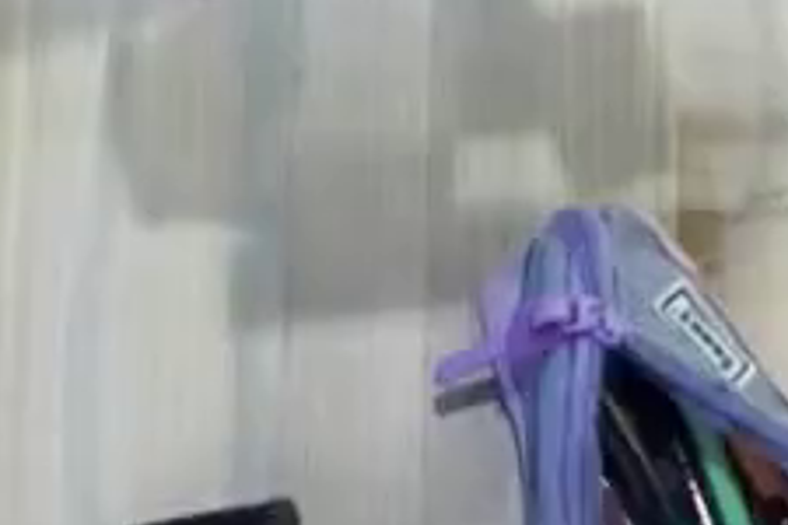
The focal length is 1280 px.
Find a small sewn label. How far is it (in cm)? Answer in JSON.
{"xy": [684, 309], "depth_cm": 41.2}
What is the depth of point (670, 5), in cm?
47.9
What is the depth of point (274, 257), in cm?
45.1
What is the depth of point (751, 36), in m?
0.483
